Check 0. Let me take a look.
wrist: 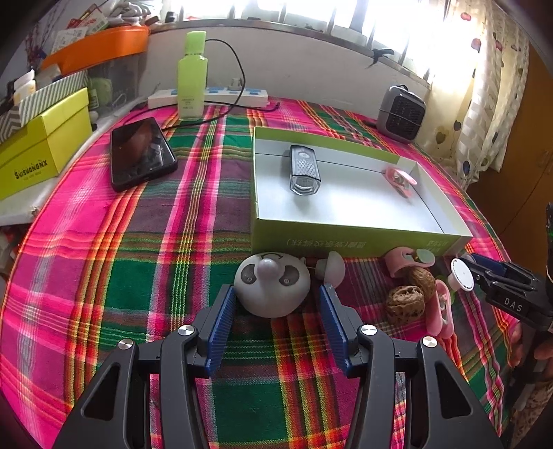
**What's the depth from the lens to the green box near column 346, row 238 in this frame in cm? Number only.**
14.1

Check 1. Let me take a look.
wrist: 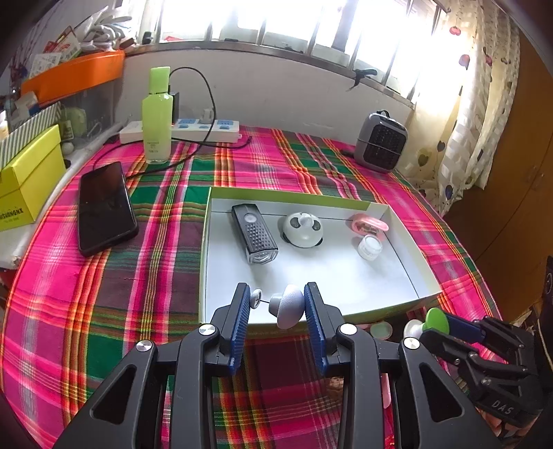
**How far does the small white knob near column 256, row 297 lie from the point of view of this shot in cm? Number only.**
11.9

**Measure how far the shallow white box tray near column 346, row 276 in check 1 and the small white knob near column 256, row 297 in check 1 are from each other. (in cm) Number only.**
12.5

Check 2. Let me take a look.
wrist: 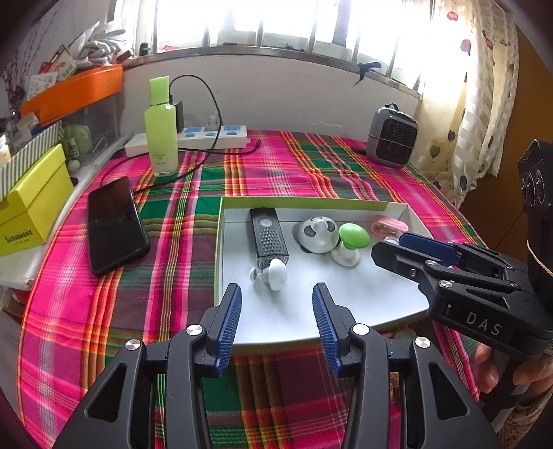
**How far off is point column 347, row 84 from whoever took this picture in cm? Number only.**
48.2

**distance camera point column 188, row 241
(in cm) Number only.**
20.7

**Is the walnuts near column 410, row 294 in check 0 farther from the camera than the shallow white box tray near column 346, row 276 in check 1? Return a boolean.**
false

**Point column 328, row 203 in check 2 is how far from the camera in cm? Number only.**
23.2

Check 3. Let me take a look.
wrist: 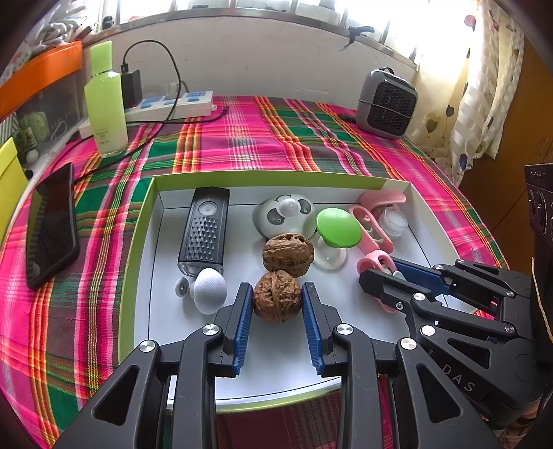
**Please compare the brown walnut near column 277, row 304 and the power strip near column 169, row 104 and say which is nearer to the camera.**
brown walnut

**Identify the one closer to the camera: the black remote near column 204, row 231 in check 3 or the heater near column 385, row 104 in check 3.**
black remote

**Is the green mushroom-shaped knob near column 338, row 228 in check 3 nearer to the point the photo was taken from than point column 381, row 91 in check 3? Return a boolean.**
true

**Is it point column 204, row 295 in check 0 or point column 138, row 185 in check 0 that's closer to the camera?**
point column 204, row 295 in check 0

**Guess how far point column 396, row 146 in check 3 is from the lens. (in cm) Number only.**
34.6

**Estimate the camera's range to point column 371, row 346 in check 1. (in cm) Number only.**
6.6

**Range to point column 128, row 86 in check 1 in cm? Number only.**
36.2

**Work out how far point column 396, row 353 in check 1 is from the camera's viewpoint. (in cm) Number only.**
6.4

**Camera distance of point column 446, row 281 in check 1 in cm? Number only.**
24.2

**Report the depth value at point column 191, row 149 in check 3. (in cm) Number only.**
21.9

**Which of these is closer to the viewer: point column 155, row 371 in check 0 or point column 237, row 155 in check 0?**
point column 155, row 371 in check 0

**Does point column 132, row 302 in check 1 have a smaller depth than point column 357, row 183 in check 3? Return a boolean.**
true

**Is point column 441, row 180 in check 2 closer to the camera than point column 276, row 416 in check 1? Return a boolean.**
false

